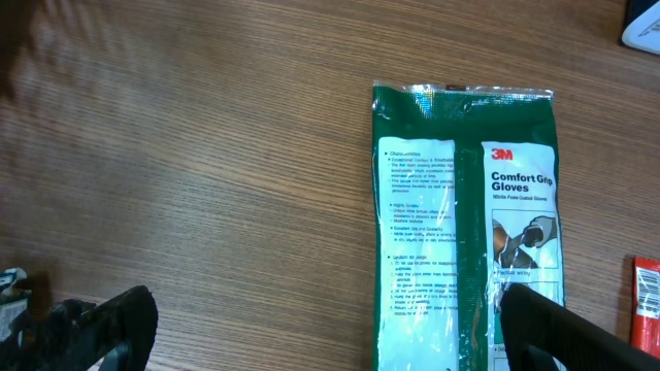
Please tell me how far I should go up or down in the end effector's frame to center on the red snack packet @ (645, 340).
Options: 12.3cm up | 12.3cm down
12.3cm down
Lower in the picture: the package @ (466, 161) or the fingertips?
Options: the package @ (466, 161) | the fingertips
the fingertips
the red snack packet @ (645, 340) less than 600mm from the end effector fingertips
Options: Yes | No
Yes
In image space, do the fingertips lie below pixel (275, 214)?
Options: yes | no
yes
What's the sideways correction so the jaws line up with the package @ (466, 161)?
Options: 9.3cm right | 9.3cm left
9.3cm right
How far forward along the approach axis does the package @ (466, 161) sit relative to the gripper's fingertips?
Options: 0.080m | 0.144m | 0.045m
0.144m
